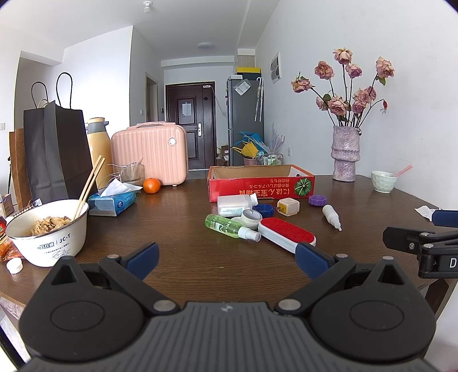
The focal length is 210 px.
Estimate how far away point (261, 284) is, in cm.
28.5
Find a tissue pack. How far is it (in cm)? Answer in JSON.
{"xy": [112, 205], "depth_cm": 52.1}
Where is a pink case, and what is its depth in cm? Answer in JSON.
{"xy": [158, 142], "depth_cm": 75.9}
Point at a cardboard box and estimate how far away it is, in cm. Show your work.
Location: (266, 181)
Edges: (208, 184), (314, 180)
Span in pixels = √((314 - 208)² + (184 - 180)²) = 106 px
True span ≈ 32.4 cm
Distance = focal length × true span / span in pixels = 210 × 32.4 / 106 = 64.2 cm
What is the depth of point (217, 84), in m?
4.579
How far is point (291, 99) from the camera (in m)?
1.971
